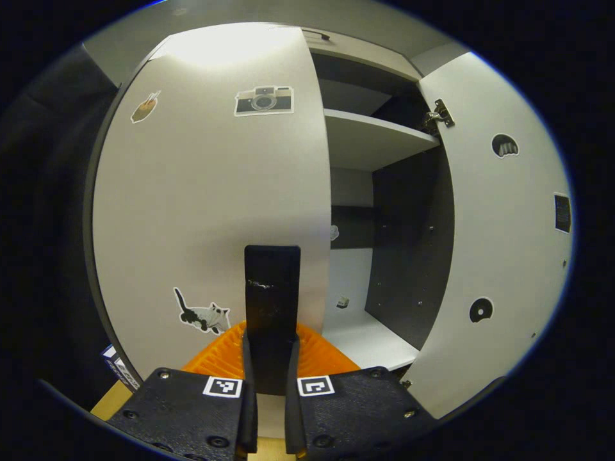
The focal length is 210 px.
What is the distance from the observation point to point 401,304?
15.78 inches

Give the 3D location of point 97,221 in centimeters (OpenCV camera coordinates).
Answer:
(-21.5, -1.2, 12.8)

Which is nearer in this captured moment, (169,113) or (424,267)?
(169,113)

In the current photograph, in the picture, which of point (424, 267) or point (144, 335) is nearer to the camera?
point (144, 335)

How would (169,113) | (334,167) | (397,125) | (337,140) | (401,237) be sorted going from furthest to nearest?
(334,167), (401,237), (337,140), (397,125), (169,113)

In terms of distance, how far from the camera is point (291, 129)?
0.15 m

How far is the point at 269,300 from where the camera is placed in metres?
0.12

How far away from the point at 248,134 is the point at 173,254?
0.430ft

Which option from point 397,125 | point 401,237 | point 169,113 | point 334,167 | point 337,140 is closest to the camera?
point 169,113

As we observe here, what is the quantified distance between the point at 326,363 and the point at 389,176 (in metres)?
0.48

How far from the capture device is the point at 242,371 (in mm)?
73

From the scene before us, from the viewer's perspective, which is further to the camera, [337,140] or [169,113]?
[337,140]

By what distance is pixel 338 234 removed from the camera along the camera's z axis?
0.55 meters

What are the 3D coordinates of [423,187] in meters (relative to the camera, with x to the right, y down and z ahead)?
(0.229, -0.092, 0.346)

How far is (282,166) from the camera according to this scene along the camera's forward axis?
0.15 meters

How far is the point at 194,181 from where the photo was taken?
141mm

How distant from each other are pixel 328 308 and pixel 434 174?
1.545 feet

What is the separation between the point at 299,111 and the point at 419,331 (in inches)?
17.27

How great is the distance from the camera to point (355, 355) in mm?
331

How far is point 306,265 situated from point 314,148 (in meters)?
0.10

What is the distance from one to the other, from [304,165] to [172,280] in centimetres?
15.8

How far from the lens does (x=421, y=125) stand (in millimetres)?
301

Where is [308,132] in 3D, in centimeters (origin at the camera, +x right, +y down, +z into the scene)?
(0.4, -9.0, 15.0)
